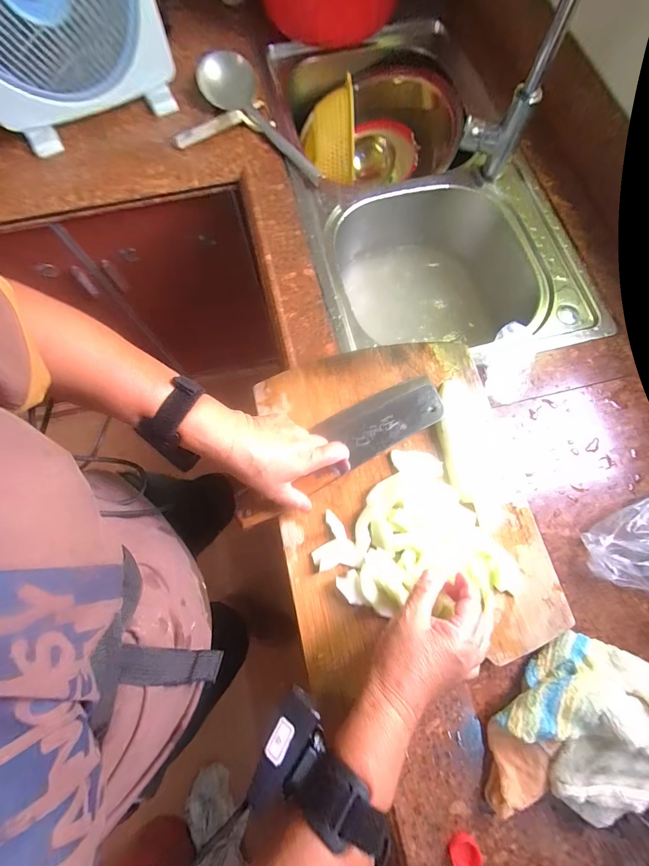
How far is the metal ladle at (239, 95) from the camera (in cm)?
57.1
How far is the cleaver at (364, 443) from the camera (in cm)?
40.9
